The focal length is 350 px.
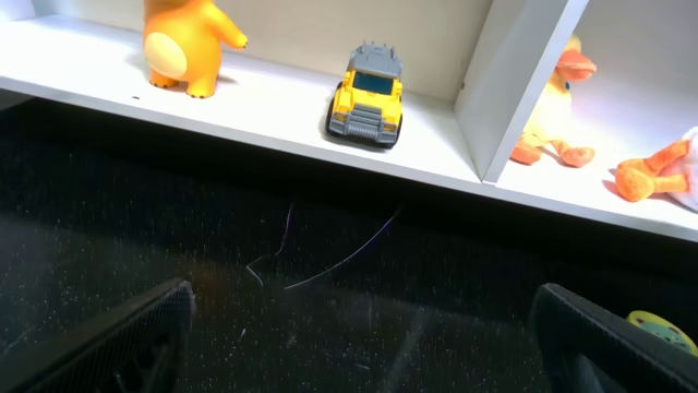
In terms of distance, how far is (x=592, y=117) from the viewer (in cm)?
40.6

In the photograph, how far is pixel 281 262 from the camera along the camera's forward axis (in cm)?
30.3

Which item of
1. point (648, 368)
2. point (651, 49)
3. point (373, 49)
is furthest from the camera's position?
point (651, 49)

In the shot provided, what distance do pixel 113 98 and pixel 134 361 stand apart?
0.932 ft

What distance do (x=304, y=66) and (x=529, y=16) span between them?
26.5 cm

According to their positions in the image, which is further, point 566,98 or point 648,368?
point 566,98

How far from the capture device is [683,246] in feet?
1.439

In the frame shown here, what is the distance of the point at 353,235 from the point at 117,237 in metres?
0.206

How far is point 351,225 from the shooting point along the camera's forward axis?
35.9 centimetres

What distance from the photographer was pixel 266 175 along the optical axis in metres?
0.404

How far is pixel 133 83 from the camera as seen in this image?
322 millimetres

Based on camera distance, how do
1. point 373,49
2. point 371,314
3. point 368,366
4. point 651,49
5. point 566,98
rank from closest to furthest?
point 368,366 → point 371,314 → point 373,49 → point 566,98 → point 651,49

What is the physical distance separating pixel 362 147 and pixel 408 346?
0.518ft

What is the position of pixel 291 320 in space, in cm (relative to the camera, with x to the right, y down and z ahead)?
(-3.6, 9.0, 25.8)

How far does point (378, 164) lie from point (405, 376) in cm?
15.6

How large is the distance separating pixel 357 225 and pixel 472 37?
25.7cm

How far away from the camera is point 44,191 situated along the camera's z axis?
32.0 cm

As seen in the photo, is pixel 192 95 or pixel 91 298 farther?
pixel 192 95

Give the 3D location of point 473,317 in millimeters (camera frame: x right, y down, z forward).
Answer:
(109, 98, 290)

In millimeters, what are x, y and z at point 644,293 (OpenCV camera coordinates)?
(304, 96, 351)

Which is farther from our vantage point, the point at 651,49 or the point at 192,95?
the point at 651,49

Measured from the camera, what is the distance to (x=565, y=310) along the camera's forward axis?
8.2cm

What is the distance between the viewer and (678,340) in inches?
11.61
